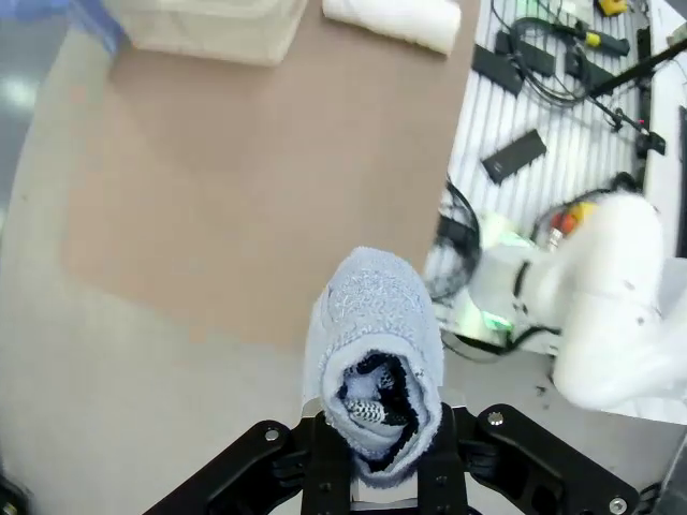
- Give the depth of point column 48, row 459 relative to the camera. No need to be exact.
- 140cm
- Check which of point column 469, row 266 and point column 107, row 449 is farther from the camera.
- point column 107, row 449
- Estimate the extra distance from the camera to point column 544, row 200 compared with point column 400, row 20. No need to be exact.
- 23cm
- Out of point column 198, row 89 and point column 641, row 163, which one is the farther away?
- point column 641, row 163
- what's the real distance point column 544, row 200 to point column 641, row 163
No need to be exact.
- 33cm
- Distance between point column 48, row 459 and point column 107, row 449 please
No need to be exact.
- 46cm
